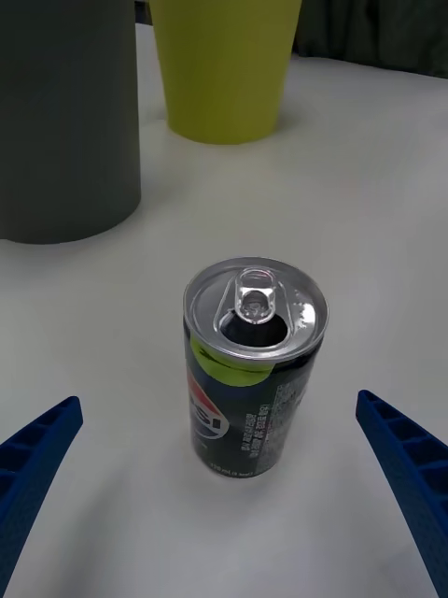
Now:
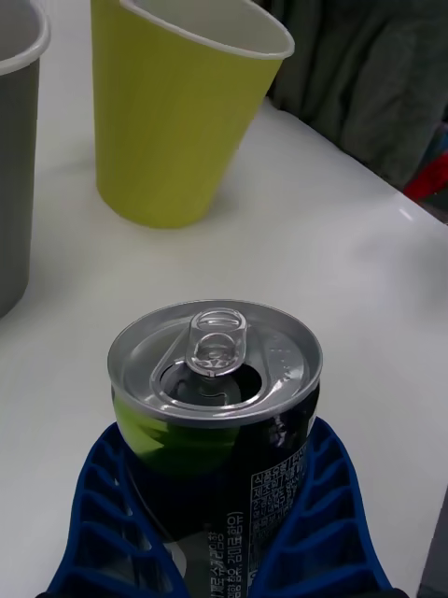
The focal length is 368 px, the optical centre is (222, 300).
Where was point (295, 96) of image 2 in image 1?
[319, 36]
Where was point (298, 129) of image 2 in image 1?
[331, 64]
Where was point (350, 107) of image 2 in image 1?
[379, 18]
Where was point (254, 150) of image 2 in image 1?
[297, 84]
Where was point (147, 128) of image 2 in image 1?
[211, 22]
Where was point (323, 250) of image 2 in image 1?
[400, 132]
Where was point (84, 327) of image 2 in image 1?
[200, 210]
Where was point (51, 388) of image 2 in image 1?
[190, 250]
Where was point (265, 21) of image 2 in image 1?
out of view
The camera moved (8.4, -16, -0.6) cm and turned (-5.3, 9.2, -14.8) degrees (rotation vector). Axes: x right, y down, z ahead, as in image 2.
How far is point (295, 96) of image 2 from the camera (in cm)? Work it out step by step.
Match in image 1: (319, 36)
Lens distortion: small
Without the rotation = (319, 36) rotated by (5.3, -9.2, 14.8) degrees = (332, 22)
Shift in y = 22 − 96 = -74 px
Pixels from centre = 22 − 300 = -278 px
Depth = (focal length × move down − pixels from centre × move ahead) / shift = (368 × (-16) − (-278) × (-0.6)) / (-74) = (-5888 − 166.8) / (-74) = -6054.8 / (-74) = 81.8 cm
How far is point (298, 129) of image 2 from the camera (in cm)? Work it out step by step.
Match in image 1: (331, 64)
Lens distortion: small
Without the rotation = (331, 64) rotated by (5.3, -9.2, 14.8) degrees = (335, 56)
Shift in y = 56 − 129 = -73 px
Pixels from centre = 56 − 300 = -244 px
Depth = (focal length × move down − pixels from centre × move ahead) / shift = (368 × (-16) − (-244) × (-0.6)) / (-73) = (-5888 − 146.4) / (-73) = -6034.4 / (-73) = 82.7 cm
